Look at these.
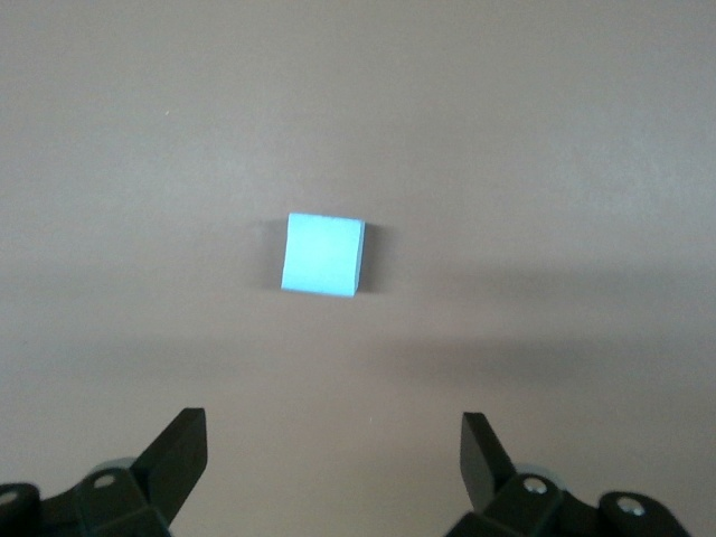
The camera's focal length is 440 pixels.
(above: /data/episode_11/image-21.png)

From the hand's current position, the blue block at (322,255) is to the left.
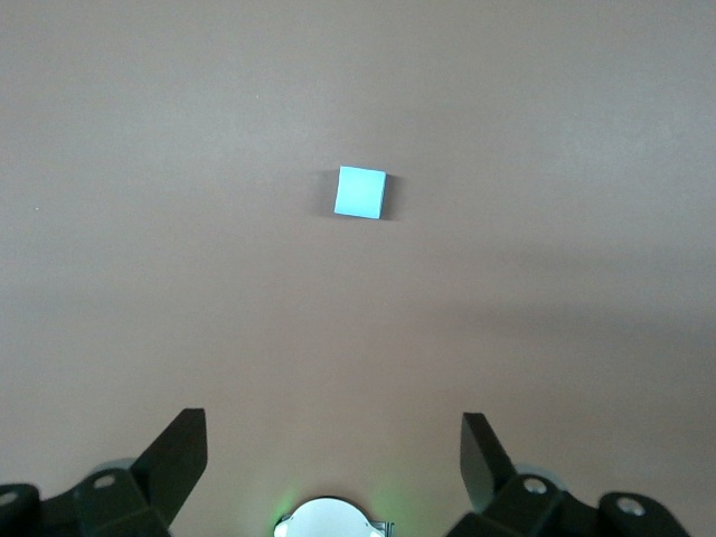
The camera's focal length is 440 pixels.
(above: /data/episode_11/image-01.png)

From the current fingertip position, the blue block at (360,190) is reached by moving 0.3 inches right, 5.3 inches up and 16.3 inches forward.
